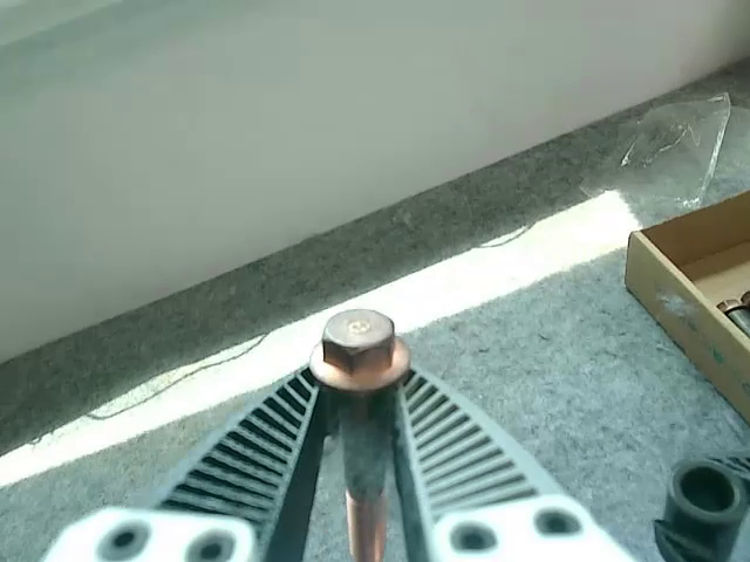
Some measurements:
gripper aperture needed for the bolt at <358, 336>?
1. 0.100 m
2. 0.052 m
3. 0.027 m
4. 0.014 m
4
What's the range from the camera to the bolt at <358, 336>?
1. 0.048 m
2. 0.105 m
2
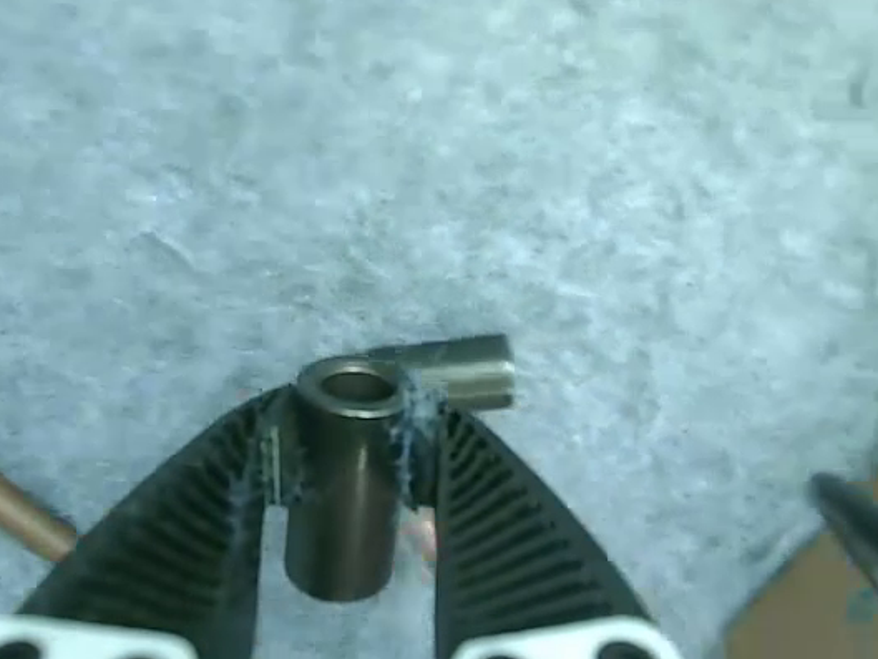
gripper aperture needed for the dark metal sleeve at <341, 400>?
1. 0.015 m
2. 0.032 m
1
What's the range from the camera to the dark metal sleeve at <341, 400>?
1. 0.204 m
2. 0.117 m
2
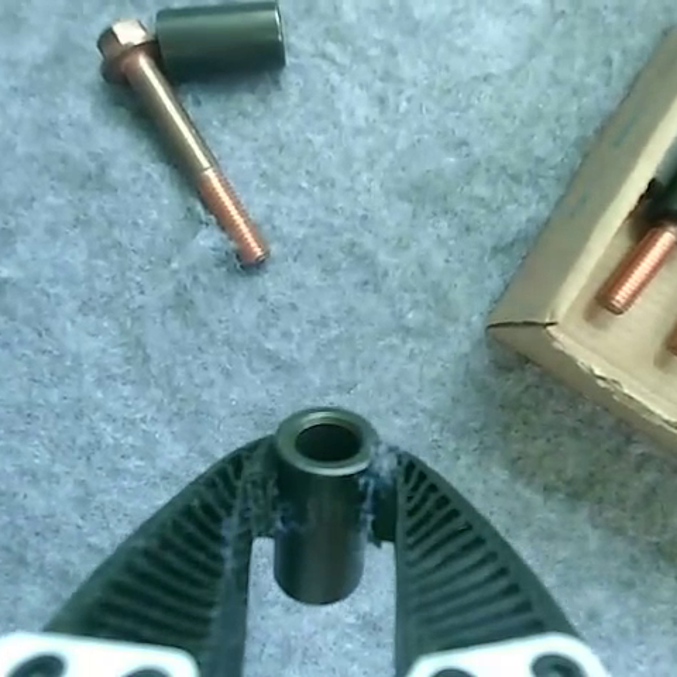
What's the range from the camera to the dark metal sleeve at <322, 444>?
1. 0.180 m
2. 0.127 m
3. 0.063 m
4. 0.089 m
2
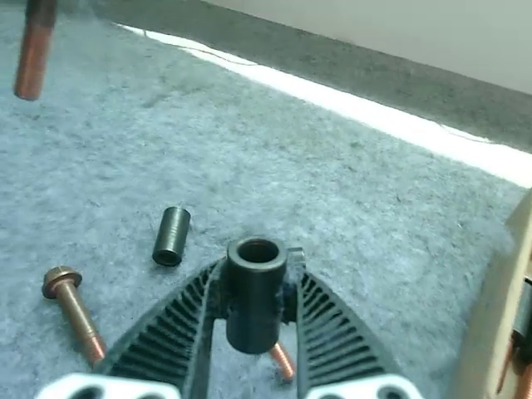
What's the range from the camera to the black cylindrical metal sleeve at <170, 240>?
1. 0.230 m
2. 0.441 m
1
